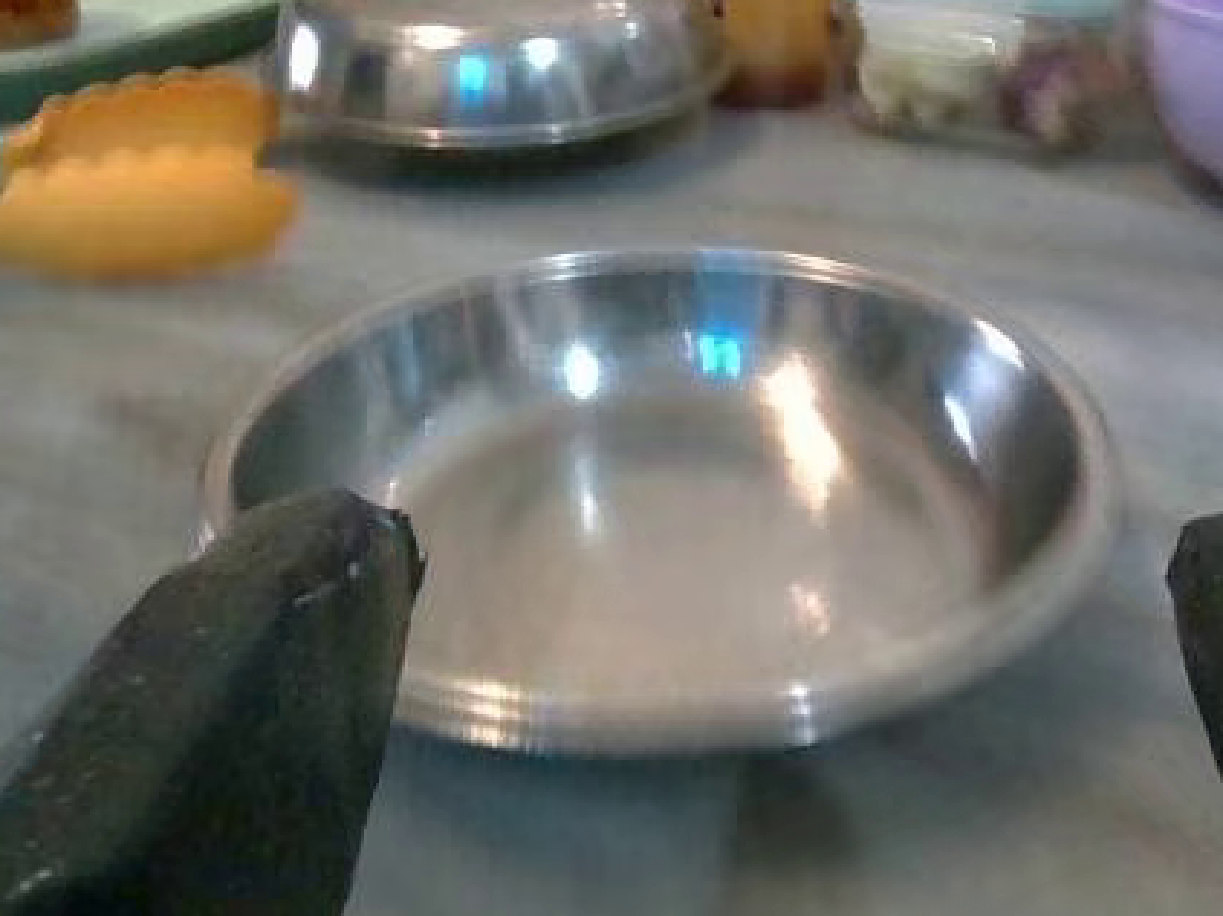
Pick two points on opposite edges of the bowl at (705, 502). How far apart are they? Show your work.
Actual size ~ 14.3 cm
Opposite edges: (203, 502), (1114, 502)
Size in pixels = 1114 - 203 = 911 px
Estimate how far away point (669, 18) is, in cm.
40.0
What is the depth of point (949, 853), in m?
0.16
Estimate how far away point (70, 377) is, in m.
0.28
